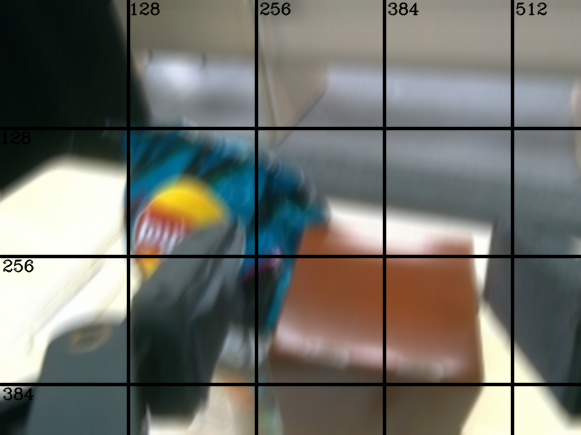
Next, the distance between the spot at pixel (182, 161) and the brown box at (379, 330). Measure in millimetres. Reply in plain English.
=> Measured point to point, the spot at pixel (182, 161) and the brown box at (379, 330) are 133 millimeters apart.
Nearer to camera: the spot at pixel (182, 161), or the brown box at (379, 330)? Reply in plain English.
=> Checking the spot at pixel (182, 161) against the brown box at (379, 330), the one with less depth is the brown box at (379, 330).
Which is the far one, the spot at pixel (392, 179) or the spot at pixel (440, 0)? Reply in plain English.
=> Of the spot at pixel (392, 179) and the spot at pixel (440, 0), the one sitting further away is the spot at pixel (392, 179).
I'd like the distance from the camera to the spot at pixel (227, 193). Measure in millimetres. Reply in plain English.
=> In camera coordinates, the spot at pixel (227, 193) has a depth of 189 millimeters.
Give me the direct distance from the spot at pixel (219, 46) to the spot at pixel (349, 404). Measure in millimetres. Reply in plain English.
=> As the crow flies, the spot at pixel (219, 46) to the spot at pixel (349, 404) is 1716 millimeters.
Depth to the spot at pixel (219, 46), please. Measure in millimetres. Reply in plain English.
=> The distance from the camera to the spot at pixel (219, 46) is 1658 millimeters.
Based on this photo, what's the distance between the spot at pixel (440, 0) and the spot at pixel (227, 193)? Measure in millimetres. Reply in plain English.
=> In the real scene, the spot at pixel (440, 0) and the spot at pixel (227, 193) are separated by 1369 millimeters, point to point.
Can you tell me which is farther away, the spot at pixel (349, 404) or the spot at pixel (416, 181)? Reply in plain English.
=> Looking at the spot at pixel (349, 404) and the spot at pixel (416, 181), the one further back is the spot at pixel (416, 181).
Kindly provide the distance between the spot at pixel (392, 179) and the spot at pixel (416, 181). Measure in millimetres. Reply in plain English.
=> The spot at pixel (392, 179) and the spot at pixel (416, 181) are 86 millimeters apart.
